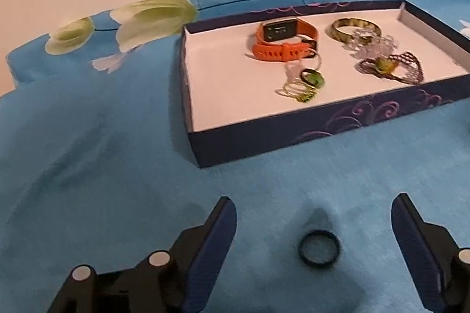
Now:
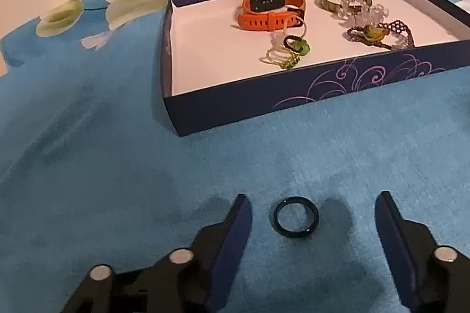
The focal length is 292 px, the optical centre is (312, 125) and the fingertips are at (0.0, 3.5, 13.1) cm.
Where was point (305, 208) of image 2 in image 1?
[327, 240]
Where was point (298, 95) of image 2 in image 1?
[317, 130]
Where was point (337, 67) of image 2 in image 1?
[354, 104]
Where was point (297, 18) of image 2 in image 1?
[310, 49]
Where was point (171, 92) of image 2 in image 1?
[193, 126]
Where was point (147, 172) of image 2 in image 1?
[169, 203]
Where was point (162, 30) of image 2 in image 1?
[178, 58]
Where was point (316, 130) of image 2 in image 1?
[334, 164]
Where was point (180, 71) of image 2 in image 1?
[199, 102]
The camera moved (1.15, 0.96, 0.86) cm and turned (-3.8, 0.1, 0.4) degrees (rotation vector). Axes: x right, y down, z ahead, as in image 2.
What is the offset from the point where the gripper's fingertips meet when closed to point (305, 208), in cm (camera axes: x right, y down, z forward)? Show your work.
In image 1: (327, 240)
Lens distortion: small
With the camera's turn undone = (327, 240) rotated by (3.8, -0.1, -0.4) degrees = (327, 218)
Shift in x = 327 - 305 = 22 px
Pixels from centre = 327 - 312 = 15 px
Depth = (focal length * move right - pixels from centre * move ahead) / shift = (292 * 1.15 - 15 * 0.86) / 22 = (335.8 - 12.9) / 22 = 322.9 / 22 = 14.7 cm
Right of the camera = (x - centre x) * depth / focal length = (305 - 312) * 14.7 / 292 = -0.4 cm
Down from the camera = (y - centre y) * depth / focal length = (208 - 125) * 14.7 / 292 = 4.2 cm
From the fingertips = (right, down, depth) - fingertips = (-0.4, 4.2, 14.7) - (0.0, 3.5, 13.1) = (-0.4, 0.7, 1.6) cm
Would the fingertips close on that exact spot? maybe
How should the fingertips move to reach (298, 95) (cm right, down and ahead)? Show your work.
In image 1: (317, 130)
Lens distortion: small
With the camera's turn undone = (317, 130) rotated by (3.8, -0.1, -0.4) degrees = (316, 111)
Shift in x = 316 - 298 = 18 px
Pixels from centre = 316 - 312 = 4 px
Depth = (focal length * move right - pixels from centre * move ahead) / shift = (292 * 1.15 - 4 * 0.86) / 18 = (335.8 - 3.44) / 18 = 332.36 / 18 = 18.5 cm
Right of the camera = (x - centre x) * depth / focal length = (298 - 312) * 18.5 / 292 = -0.9 cm
Down from the camera = (y - centre y) * depth / focal length = (95 - 125) * 18.5 / 292 = -1.9 cm
From the fingertips = (right, down, depth) - fingertips = (-0.9, -1.9, 18.5) - (0.0, 3.5, 13.1) = (-0.9, -5.4, 5.4) cm
Would the fingertips close on that exact spot? no
